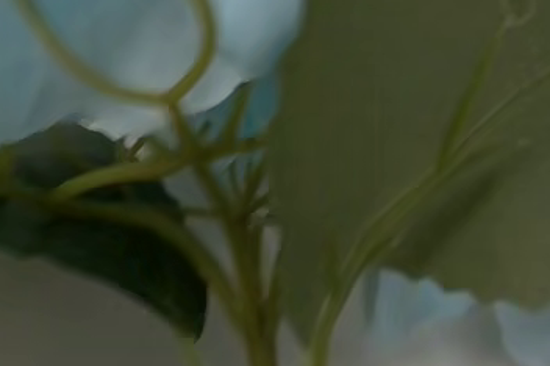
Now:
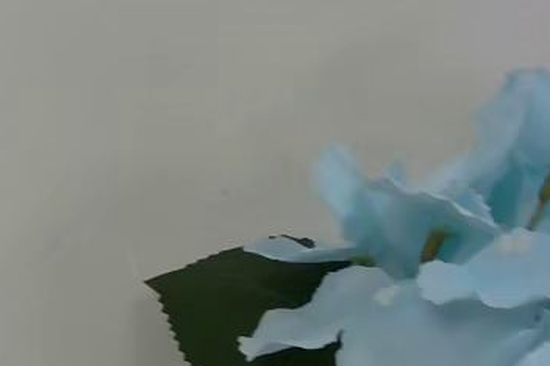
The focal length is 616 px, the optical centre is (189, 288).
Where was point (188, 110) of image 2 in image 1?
out of view
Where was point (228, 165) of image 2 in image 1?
out of view
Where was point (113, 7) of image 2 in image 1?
out of view
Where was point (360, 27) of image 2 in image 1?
out of view
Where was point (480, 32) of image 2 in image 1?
out of view
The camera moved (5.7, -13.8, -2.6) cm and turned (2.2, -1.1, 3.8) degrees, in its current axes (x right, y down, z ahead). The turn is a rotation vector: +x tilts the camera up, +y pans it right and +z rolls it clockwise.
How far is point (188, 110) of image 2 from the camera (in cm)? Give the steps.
Match in image 1: out of view, so can't triangulate
Depth ≈ 21.7 cm
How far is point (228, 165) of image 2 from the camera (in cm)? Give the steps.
Match in image 1: out of view, so can't triangulate
Depth ≈ 21.3 cm
